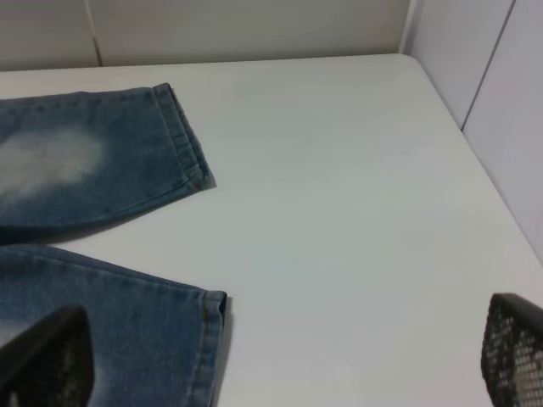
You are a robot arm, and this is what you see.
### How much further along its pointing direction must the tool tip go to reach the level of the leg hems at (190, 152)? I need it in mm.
422 millimetres.

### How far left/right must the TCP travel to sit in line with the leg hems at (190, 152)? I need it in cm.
Left 8 centimetres.

